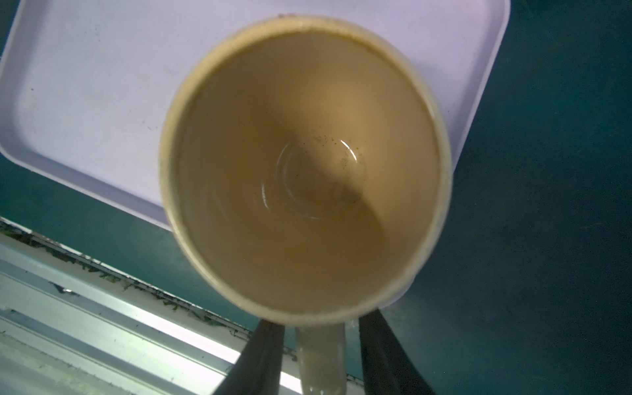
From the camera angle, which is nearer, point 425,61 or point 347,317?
point 347,317

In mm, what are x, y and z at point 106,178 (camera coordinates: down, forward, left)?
(-3, 159, 152)

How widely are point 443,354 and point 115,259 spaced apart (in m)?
0.244

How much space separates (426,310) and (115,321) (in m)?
0.225

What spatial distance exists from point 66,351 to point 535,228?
344mm

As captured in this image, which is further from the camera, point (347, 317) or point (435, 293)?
point (435, 293)

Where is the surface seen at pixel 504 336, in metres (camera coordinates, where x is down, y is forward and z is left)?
(0.099, 0.151, -0.128)

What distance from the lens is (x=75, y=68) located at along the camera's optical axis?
162mm

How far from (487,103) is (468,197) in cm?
6.1

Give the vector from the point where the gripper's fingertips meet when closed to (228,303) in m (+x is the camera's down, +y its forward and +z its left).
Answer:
(0.032, 0.066, 0.063)

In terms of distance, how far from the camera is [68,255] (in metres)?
0.165

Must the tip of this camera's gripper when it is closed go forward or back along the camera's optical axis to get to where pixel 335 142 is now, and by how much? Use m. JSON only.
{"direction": "forward", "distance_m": 0.040}

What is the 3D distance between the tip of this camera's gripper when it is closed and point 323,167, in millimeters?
74

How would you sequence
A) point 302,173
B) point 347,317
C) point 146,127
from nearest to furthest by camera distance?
point 347,317
point 302,173
point 146,127

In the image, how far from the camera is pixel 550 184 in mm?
150

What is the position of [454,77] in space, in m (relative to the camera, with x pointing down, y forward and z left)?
(-0.067, 0.149, -0.092)

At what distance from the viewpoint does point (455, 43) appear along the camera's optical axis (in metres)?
0.149

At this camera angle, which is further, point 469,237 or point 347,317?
point 469,237

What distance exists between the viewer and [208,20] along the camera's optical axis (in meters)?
0.157

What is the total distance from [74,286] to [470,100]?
12.06 inches

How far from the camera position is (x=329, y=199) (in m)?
0.139

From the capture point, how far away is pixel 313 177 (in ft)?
0.457

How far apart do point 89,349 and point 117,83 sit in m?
0.183

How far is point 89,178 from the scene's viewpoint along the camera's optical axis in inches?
6.26

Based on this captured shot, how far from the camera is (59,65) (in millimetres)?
162

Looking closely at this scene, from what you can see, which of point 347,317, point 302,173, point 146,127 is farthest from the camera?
point 146,127

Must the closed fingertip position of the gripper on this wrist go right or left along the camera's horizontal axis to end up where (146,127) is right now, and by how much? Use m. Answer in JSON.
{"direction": "left", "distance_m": 0.122}
